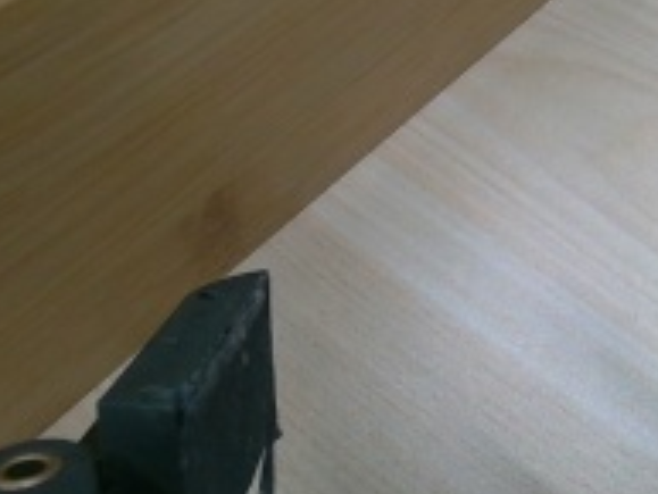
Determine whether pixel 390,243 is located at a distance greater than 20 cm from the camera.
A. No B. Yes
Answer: A
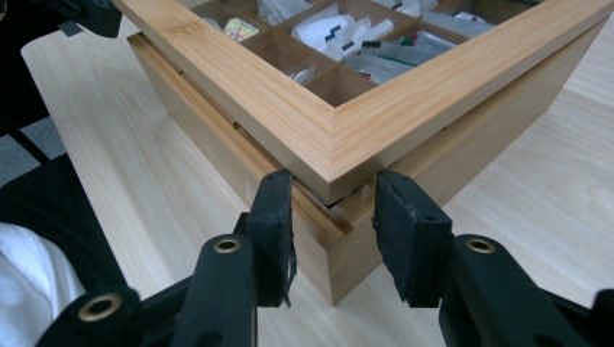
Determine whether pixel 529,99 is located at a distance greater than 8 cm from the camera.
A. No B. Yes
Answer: B
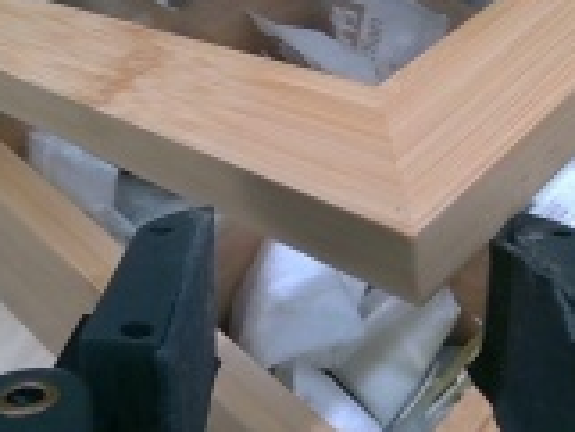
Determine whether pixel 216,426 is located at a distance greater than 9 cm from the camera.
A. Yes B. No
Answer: A
